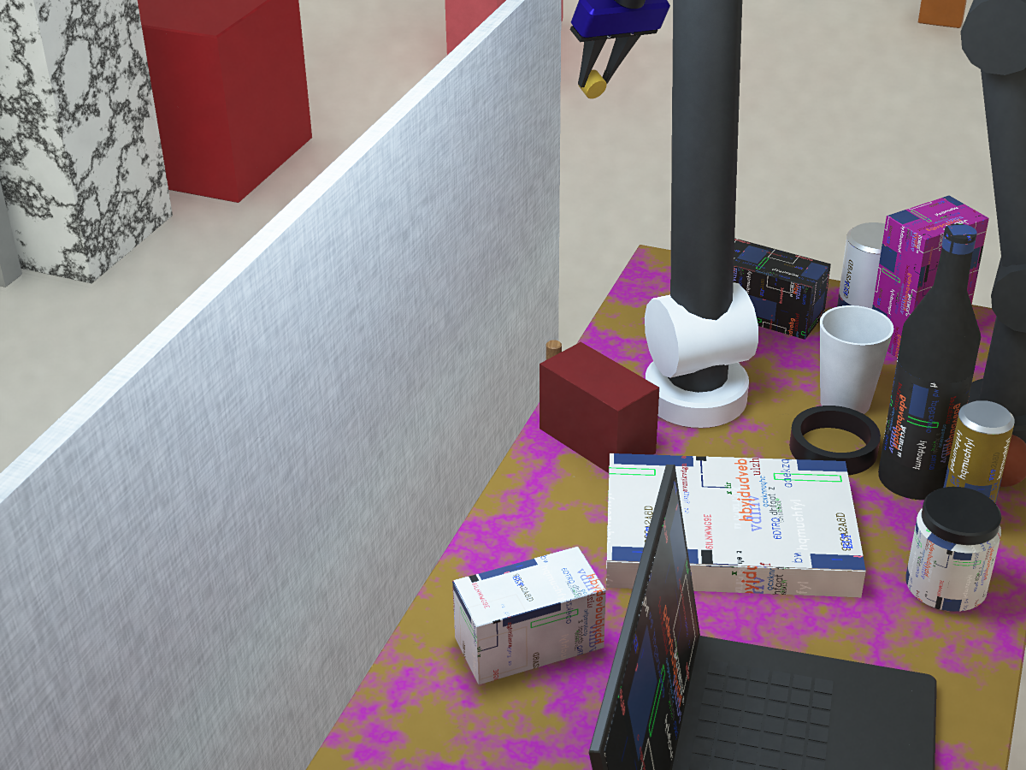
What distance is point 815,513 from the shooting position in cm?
147.3

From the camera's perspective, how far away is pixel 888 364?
1748 millimetres

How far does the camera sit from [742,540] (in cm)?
144.1

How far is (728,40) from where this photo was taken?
1444 millimetres

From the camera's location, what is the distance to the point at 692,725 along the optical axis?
1.279 m

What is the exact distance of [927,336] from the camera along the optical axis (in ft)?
4.723

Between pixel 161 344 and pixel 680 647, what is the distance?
1.678 ft

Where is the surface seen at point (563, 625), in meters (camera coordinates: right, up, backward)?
(0.046, -0.219, -1.335)

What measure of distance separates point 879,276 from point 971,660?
0.543 meters

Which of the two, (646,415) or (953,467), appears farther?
(646,415)

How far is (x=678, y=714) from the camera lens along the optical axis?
1.266 metres

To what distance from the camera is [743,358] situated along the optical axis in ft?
5.370

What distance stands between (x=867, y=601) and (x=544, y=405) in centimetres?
41.5

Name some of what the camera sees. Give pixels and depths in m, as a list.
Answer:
- bottle (932,375): 1.453 m
- cylinder (594,85): 1.776 m

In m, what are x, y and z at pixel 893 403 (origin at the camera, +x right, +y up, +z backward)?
(0.392, -0.019, -1.512)

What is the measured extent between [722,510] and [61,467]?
69.3cm

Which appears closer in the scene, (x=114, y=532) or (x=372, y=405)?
(x=114, y=532)

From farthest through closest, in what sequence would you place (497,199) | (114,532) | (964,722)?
(497,199) > (964,722) > (114,532)
